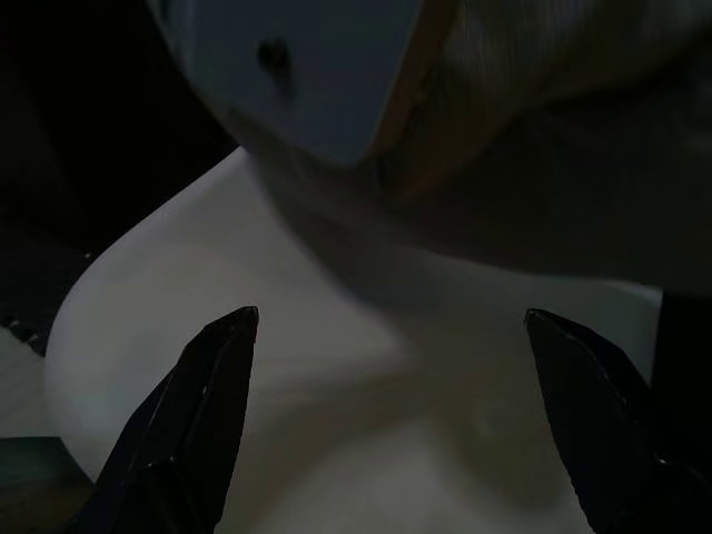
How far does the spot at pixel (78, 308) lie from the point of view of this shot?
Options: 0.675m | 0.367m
0.367m
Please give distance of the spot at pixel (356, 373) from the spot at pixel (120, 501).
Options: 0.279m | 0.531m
0.279m
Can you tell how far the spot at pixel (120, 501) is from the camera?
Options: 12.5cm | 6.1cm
6.1cm
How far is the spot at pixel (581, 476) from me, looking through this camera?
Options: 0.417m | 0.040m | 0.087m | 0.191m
0.087m
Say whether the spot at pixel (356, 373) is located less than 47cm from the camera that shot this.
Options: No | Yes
Yes
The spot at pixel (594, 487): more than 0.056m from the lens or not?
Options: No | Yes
Yes
